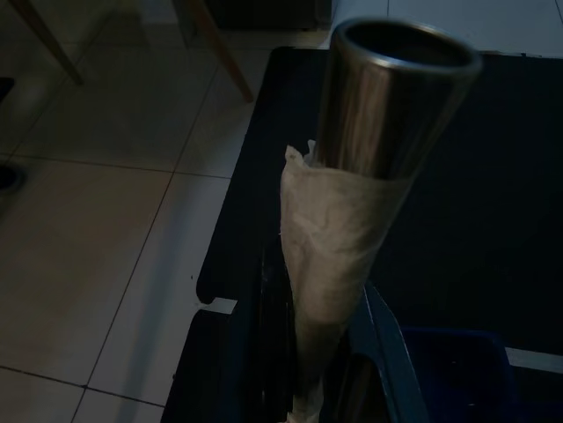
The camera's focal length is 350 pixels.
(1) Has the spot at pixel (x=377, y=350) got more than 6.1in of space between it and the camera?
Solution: No
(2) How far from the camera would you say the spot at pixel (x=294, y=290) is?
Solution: 6cm
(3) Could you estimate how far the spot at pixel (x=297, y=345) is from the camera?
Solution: 7cm
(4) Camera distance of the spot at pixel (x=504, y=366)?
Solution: 49cm
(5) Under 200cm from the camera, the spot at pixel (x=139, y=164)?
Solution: Yes
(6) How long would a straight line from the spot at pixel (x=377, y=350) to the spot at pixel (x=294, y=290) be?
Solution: 2cm
